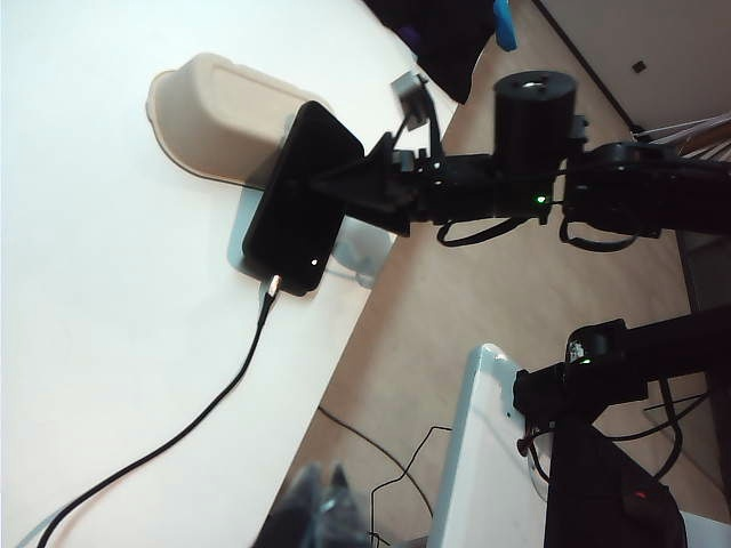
the point at x=18, y=233 distance from lens - 0.34 meters
the point at x=45, y=158 depth value - 0.37 meters
the point at x=395, y=280 camera range - 1.77 meters
the point at x=384, y=211/the point at x=677, y=243 farther from lens - the point at x=677, y=243
depth to the point at x=371, y=209 - 0.48 meters
